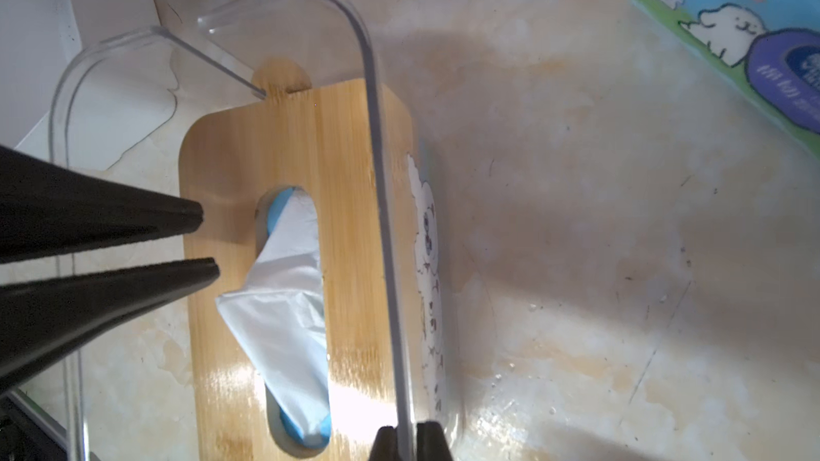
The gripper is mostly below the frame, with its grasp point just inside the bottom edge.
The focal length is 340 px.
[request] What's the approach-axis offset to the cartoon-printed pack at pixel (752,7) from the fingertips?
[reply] Projected onto the approach axis, the distance from the fingertips to the cartoon-printed pack at pixel (752,7) comes to 2.3 in.
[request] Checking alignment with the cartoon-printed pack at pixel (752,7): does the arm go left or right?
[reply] In the photo, the cartoon-printed pack at pixel (752,7) is found to the right of the gripper.
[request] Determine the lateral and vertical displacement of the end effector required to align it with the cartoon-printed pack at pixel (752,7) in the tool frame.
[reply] Aligning the claw with the cartoon-printed pack at pixel (752,7) in the tool frame takes 4.0 in to the right and 4.1 in up.
